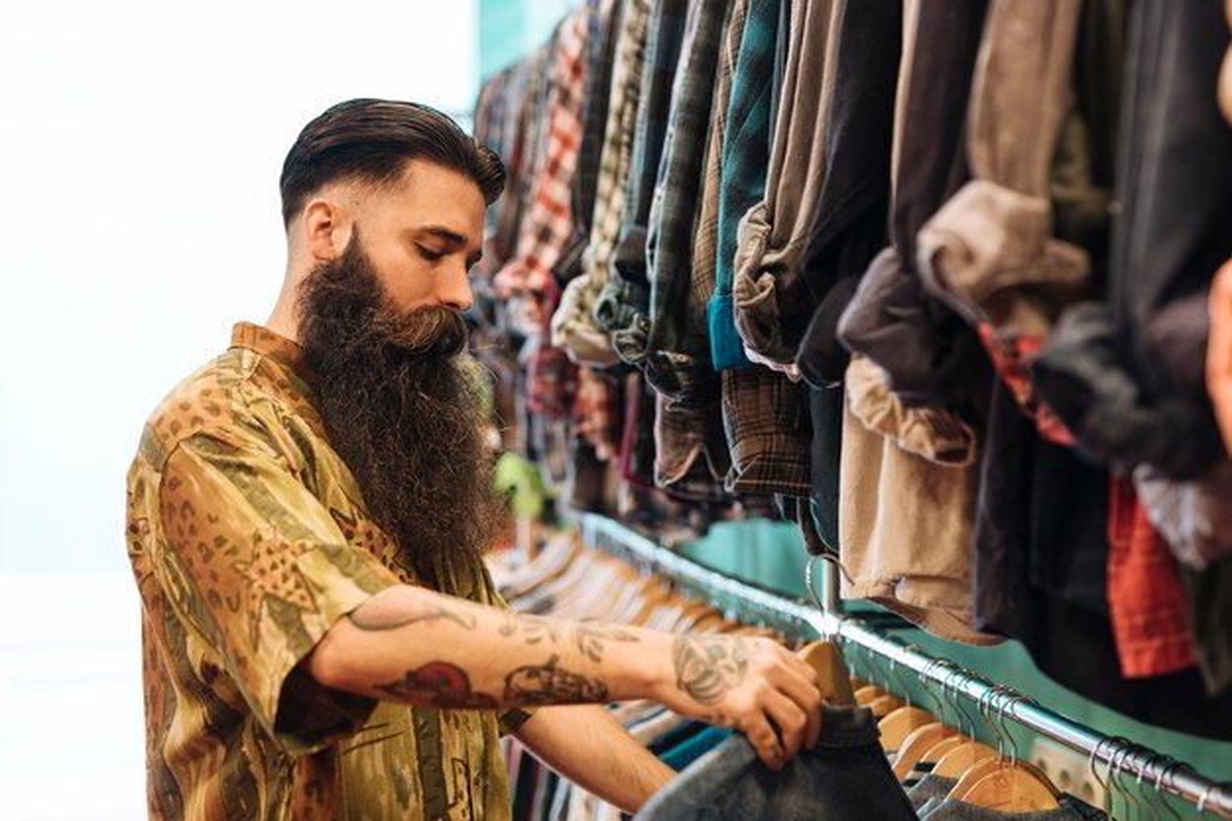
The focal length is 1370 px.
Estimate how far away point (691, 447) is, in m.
1.93
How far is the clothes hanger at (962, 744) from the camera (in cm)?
155.1
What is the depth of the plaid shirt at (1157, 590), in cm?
96.1
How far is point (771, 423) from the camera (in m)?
1.61
